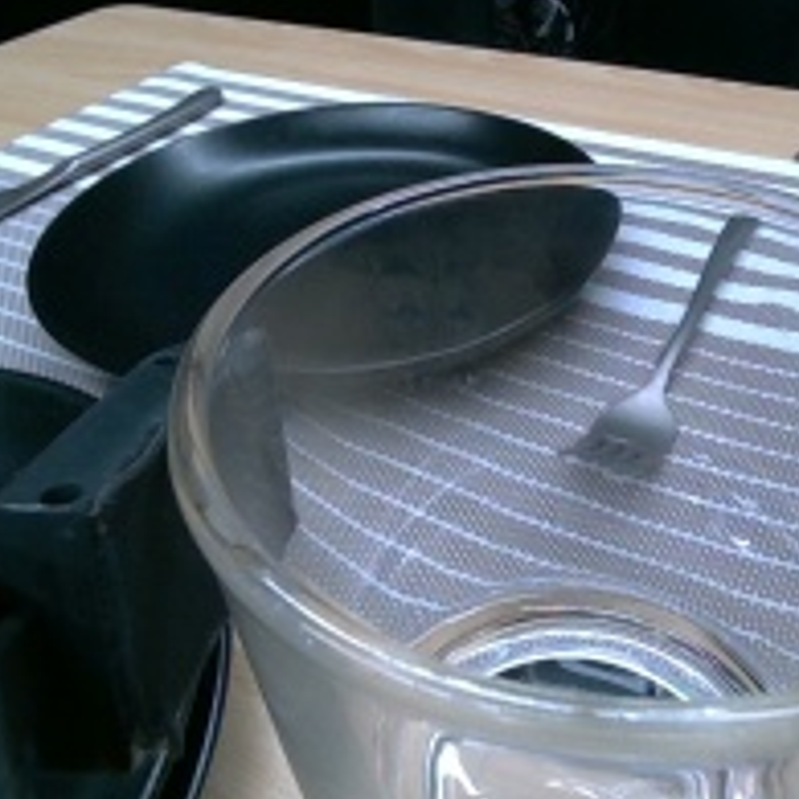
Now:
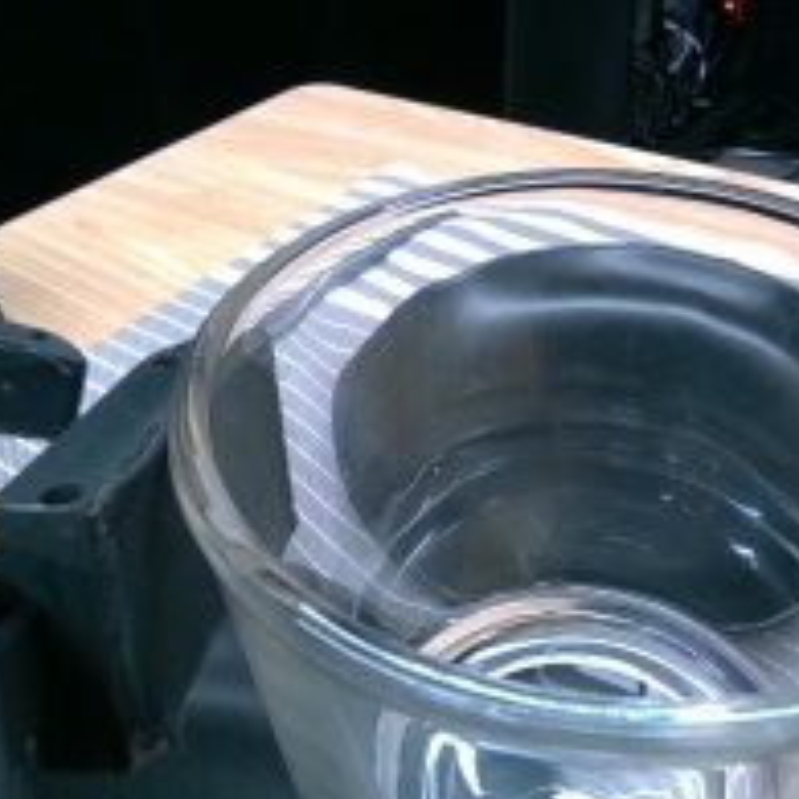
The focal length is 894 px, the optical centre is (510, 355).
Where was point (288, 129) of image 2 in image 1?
[85, 43]
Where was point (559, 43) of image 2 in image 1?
[420, 5]
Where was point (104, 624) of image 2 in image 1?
on the gripper
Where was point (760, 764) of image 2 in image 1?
on the gripper
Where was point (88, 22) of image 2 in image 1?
out of view
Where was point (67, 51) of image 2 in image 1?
out of view
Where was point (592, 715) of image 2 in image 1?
on the gripper
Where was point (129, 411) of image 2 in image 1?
on the gripper
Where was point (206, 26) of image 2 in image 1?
out of view
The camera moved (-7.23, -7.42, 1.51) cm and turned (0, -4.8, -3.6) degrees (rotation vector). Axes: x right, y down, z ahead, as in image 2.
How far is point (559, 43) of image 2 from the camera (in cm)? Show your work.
Same point in image 1: (420, 5)
Lens distortion: small
With the camera's turn undone = (420, 5) rotated by (0, 4.8, 3.6) degrees = (517, 4)
Parallax in x = 517 − 559 = -42 px
Pixels from centre = 517 − 510 = 7 px
Depth = (focal length × move right − pixels from centre × move ahead) ÷ parallax = (894 × (-7.23) − 7 × 1.51) ÷ (-42) = (-6463.62 − 10.57) ÷ (-42) = -6474.19 ÷ (-42) = 154.1 cm
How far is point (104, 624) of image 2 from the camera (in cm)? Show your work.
Same point in image 1: it moves with the camera, so can't triangulate
Estimated depth ≈ 6.5 cm
